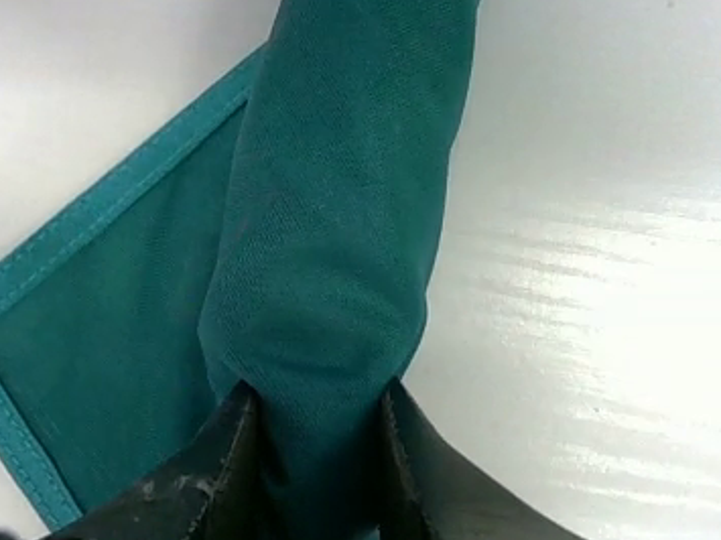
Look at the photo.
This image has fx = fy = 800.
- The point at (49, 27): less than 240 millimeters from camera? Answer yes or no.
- Yes
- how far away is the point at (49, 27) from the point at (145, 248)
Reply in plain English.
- The Euclidean distance from the point at (145, 248) to the point at (49, 27) measures 58 millimeters.
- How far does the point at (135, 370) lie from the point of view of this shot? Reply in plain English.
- The camera depth at the point at (135, 370) is 162 millimeters.
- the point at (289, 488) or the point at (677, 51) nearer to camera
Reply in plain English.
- Between the point at (289, 488) and the point at (677, 51), the one more in the foreground is the point at (289, 488).
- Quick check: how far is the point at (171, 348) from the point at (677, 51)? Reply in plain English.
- The 3D distance between the point at (171, 348) and the point at (677, 51) comes to 115 millimeters.
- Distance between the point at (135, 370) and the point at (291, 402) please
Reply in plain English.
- Measured point to point, the point at (135, 370) and the point at (291, 402) are 48 millimeters apart.
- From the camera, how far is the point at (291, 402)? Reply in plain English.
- The point at (291, 402) has a depth from the camera of 130 millimeters.
